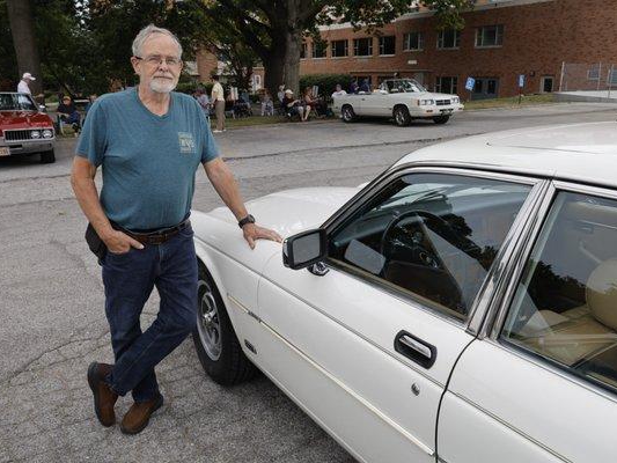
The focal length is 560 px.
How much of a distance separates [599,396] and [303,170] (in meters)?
9.40

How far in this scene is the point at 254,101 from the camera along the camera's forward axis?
143 ft

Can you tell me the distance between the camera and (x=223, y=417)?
118 inches

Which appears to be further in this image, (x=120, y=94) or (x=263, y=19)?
(x=263, y=19)

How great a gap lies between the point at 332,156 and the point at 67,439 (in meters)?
10.0

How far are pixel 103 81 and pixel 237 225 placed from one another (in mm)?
43698

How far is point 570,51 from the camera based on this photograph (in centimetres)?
3418

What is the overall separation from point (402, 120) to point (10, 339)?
52.6ft

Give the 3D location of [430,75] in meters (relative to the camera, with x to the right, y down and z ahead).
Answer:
(9.53, -12.21, 43.69)

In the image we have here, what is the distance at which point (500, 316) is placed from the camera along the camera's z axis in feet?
5.43

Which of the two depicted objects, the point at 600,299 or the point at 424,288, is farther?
the point at 424,288

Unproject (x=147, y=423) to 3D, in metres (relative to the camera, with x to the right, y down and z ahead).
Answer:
(-0.86, 1.02, 2.96)

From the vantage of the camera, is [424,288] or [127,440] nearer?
[424,288]

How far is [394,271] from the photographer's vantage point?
2.19 metres

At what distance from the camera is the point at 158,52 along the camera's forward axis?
100 inches

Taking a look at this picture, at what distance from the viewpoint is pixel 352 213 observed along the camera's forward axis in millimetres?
2393

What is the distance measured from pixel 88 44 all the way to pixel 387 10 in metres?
23.7

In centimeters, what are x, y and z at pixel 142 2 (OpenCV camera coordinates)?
(-688, -951, 2306)

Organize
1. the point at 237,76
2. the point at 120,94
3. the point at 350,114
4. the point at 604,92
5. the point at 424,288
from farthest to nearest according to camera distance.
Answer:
the point at 237,76 > the point at 604,92 > the point at 350,114 > the point at 120,94 > the point at 424,288

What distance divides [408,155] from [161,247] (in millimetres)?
1243

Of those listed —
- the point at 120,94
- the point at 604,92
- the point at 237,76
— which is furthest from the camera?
the point at 237,76

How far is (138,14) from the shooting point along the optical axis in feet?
77.9

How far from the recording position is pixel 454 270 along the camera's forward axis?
1973 millimetres
